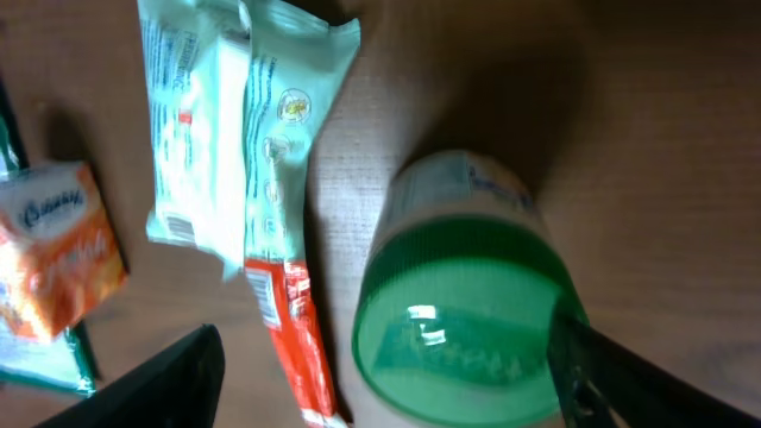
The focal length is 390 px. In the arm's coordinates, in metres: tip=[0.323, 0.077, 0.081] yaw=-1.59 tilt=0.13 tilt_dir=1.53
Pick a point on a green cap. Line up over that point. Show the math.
Green cap: at (466, 284)
Spot straight below the gripper: (380, 331)
Gap right in the image ≈ 0.022 m
Gap up in the image ≈ 0.015 m
Image right, in the arm's axes = (cos(yaw), sin(yaw)) = (cos(-1.59), sin(-1.59)) = (-0.019, -1.000)
Image up, in the arm's axes = (-sin(yaw), cos(yaw)) = (1.000, -0.019)
Move = gap right · image right + gap up · image up = 0.022 · (-0.019, -1.000) + 0.015 · (1.000, -0.019) = (0.015, -0.022) m
Target = tip + move = (0.323, 0.077) + (0.015, -0.022) = (0.338, 0.055) m
Distance to move = √(0.015² + (-0.022)²) = 0.027 m
Already lined up (within 0.02 m)? 0.027 ≥ 0.02, so no
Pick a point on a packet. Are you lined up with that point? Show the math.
Packet: at (194, 35)
Spot straight below the gripper: (380, 331)
Gap right in the image ≈ -0.071 m
Gap up in the image ≈ 0.072 m
Image right, in the arm's axes = (cos(yaw), sin(yaw)) = (cos(-1.59), sin(-1.59)) = (-0.019, -1.000)
Image up, in the arm's axes = (-sin(yaw), cos(yaw)) = (1.000, -0.019)
Move = gap right · image right + gap up · image up = -0.071 · (-0.019, -1.000) + 0.072 · (1.000, -0.019) = (0.073, 0.070) m
Target = tip + move = (0.323, 0.077) + (0.073, 0.070) = (0.396, 0.147) m
Distance to move = √(0.073² + 0.070²) = 0.101 m
Lined up (within 0.02 m)? 0.101 ≥ 0.02, so no
